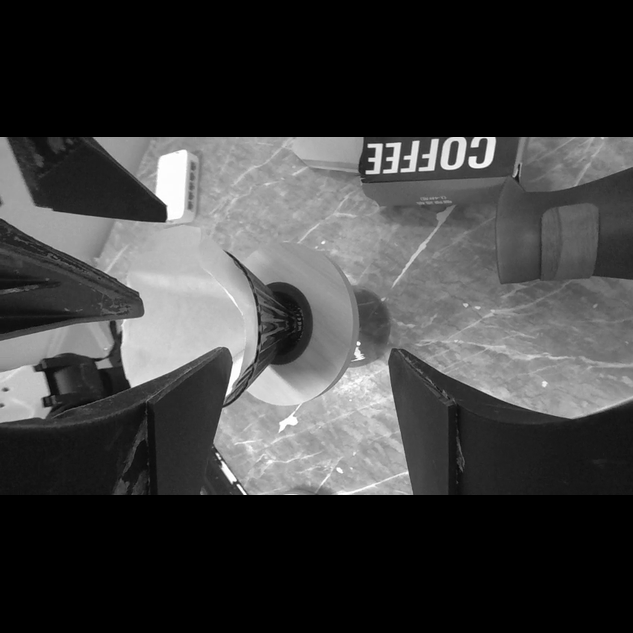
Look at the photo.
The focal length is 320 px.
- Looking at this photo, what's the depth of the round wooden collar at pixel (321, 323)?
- Around 222 millimetres.
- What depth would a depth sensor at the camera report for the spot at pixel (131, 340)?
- Around 183 millimetres.
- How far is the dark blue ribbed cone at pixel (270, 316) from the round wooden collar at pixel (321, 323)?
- approx 46 millimetres
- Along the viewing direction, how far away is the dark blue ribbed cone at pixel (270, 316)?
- The depth is 187 millimetres.
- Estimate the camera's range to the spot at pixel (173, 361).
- 166 millimetres or so.
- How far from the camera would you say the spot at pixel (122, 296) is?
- About 150 millimetres from the camera.
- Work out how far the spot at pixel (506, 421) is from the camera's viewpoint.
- That's 62 millimetres.
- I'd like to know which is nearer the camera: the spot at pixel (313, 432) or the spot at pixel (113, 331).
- Pretty sure it's the spot at pixel (313, 432).
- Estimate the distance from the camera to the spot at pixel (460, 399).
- About 84 millimetres.
